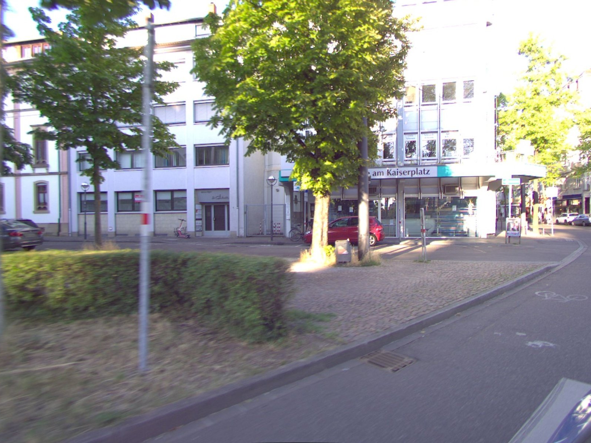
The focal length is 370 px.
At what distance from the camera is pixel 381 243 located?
18350mm

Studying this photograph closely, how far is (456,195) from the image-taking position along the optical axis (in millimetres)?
26261

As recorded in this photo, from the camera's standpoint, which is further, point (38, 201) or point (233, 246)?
point (38, 201)

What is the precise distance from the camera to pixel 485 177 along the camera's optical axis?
2056cm

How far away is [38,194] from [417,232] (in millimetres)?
28232

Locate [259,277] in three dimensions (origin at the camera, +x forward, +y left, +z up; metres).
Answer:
(8.69, 0.85, -1.27)

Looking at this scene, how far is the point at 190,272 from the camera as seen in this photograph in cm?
497

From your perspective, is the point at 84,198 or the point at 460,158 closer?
the point at 460,158

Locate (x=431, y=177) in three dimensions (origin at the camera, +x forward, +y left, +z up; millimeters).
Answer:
(22228, -8261, 2603)

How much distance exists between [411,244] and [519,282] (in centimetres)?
970

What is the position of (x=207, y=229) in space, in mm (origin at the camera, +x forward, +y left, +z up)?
(25919, 6222, -496)

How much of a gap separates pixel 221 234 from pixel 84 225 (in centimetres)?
1044

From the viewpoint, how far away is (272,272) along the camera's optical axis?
9.54 m

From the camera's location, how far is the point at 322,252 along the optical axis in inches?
469

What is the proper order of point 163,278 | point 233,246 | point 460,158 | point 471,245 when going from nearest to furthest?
1. point 163,278
2. point 471,245
3. point 233,246
4. point 460,158

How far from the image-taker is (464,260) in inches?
462

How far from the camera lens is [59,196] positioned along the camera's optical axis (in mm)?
27419

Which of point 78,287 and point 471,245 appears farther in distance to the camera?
point 471,245

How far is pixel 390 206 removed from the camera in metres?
27.0

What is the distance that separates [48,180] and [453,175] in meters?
28.3

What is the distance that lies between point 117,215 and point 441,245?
21.9 m

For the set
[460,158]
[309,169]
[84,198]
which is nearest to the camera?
[309,169]

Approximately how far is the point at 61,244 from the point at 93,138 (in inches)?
464
